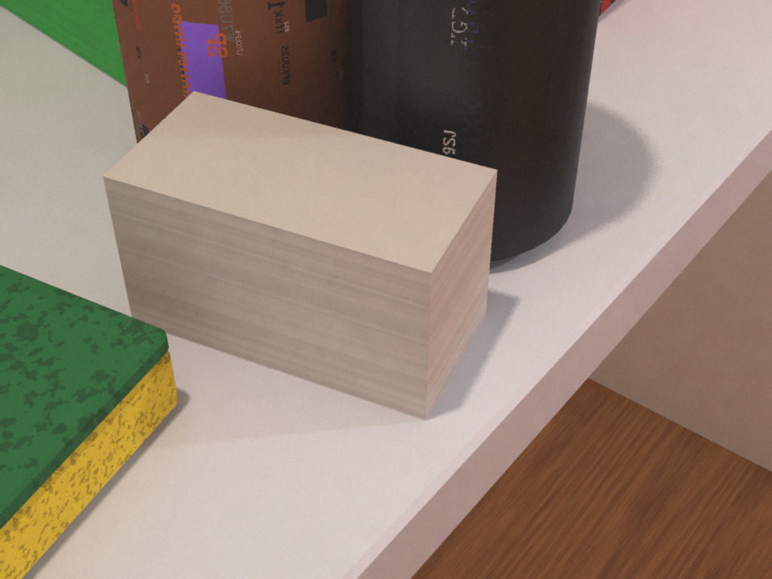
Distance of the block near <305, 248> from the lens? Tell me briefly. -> Maybe 10.9 inches.
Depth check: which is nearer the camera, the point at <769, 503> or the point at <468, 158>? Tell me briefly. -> Going with the point at <468, 158>.
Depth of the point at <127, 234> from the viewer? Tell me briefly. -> Estimated at 11.9 inches.
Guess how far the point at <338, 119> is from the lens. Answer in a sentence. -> The camera is 14.0 inches from the point at <338, 119>.
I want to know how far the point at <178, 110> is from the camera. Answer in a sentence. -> Its depth is about 12.4 inches.
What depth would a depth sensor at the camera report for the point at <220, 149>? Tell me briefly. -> Looks like 11.8 inches.
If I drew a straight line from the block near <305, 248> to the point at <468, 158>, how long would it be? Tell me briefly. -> About 2.4 inches, straight-line.
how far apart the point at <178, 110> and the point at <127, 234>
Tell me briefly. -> Around 1.5 inches, point to point.
